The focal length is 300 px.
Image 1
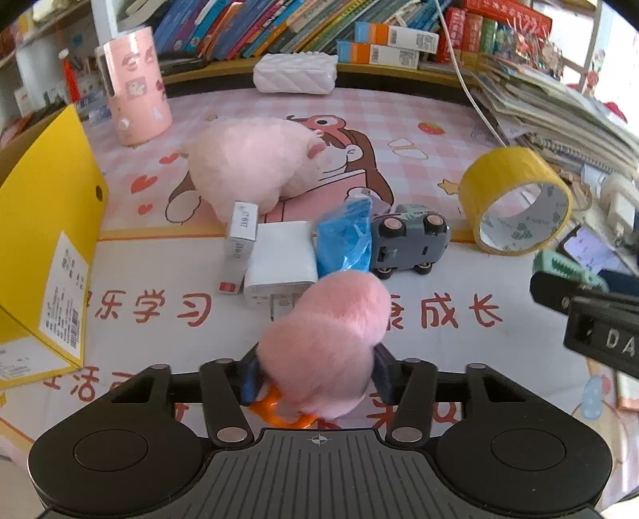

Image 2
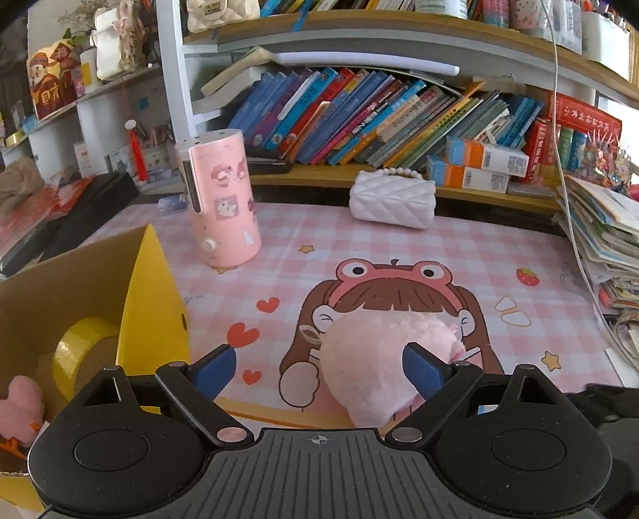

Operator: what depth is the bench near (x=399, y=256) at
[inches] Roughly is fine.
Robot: 15 in.
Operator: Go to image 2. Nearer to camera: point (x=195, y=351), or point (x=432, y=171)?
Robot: Point (x=195, y=351).
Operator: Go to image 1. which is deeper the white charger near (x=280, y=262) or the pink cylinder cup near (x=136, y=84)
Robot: The pink cylinder cup.
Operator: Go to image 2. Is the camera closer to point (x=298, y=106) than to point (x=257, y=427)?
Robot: No.
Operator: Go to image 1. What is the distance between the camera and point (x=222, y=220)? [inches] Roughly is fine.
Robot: 8 in.
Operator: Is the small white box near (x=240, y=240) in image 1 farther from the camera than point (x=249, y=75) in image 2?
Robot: No.
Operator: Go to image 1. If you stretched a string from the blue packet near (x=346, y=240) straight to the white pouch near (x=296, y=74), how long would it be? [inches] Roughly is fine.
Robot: 13 in.
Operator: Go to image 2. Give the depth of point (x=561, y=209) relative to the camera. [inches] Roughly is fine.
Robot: 15 in.
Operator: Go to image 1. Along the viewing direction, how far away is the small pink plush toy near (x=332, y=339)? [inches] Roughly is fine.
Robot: 4 in.
